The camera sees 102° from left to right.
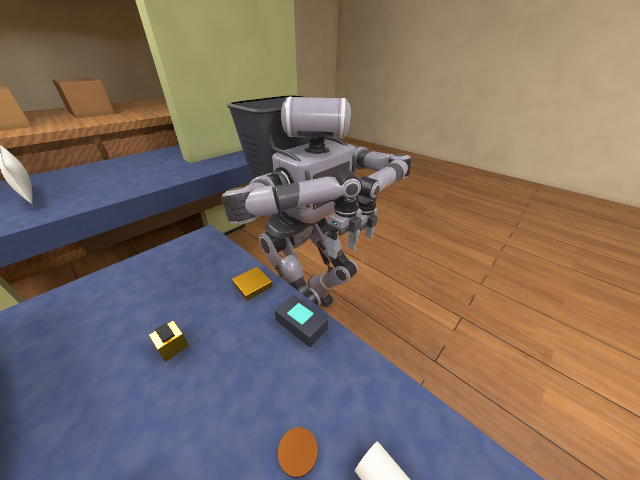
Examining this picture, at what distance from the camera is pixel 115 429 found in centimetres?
55.5

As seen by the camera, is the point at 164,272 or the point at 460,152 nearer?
the point at 164,272

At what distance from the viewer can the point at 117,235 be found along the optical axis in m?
1.661

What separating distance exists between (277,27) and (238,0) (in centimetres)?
34.1

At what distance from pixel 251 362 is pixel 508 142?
434.6 cm

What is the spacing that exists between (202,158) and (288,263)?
126.3 cm

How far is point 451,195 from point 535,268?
4.389 ft

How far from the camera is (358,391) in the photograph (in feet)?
2.043

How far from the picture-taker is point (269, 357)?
689 millimetres

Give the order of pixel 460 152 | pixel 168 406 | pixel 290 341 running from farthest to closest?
pixel 460 152
pixel 290 341
pixel 168 406

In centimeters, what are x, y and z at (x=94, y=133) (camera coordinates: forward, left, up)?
(184.7, 161.6, 76.3)

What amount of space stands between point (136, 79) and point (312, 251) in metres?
2.796

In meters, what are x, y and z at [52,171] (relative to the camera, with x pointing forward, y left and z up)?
(1.765, 1.832, 0.469)

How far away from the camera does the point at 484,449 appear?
53.4 centimetres

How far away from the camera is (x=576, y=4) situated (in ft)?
8.820

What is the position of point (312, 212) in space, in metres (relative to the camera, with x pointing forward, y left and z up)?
(1.058, 0.031, 0.113)

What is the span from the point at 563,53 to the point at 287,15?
10.279ft

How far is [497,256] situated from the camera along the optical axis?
224.1 cm

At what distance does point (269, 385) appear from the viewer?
2.073ft

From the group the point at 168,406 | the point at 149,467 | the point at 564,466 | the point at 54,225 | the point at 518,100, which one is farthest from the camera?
the point at 518,100

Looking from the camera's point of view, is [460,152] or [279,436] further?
[460,152]

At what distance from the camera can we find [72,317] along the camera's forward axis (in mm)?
785

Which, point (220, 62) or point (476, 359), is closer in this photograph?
point (476, 359)
